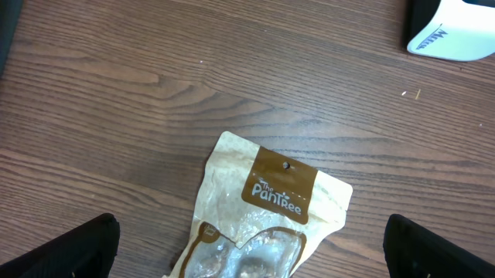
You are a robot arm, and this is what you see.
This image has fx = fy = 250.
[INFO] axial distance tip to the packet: 13.9cm.
